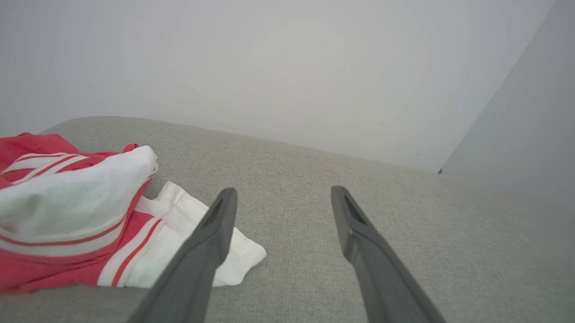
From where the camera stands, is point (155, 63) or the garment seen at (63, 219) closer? The garment seen at (63, 219).
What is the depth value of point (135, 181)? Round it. Roughly 18 centimeters.
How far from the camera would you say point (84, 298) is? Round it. Roughly 17 centimeters.
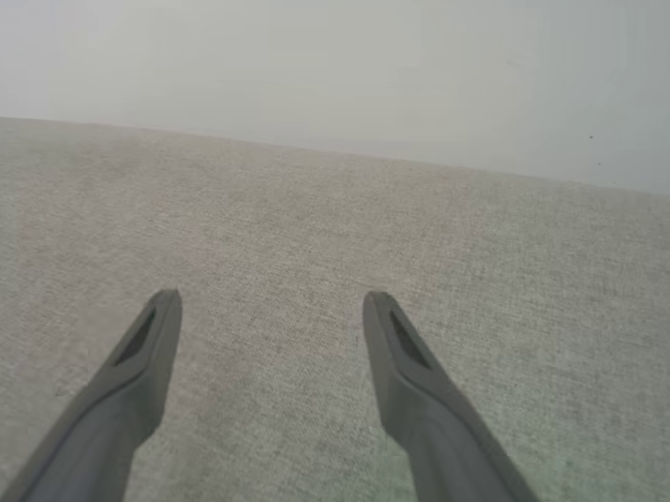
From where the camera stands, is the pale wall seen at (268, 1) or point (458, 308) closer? Point (458, 308).
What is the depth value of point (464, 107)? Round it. Roughly 42 centimeters.
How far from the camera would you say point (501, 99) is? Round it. Roughly 41 centimeters.
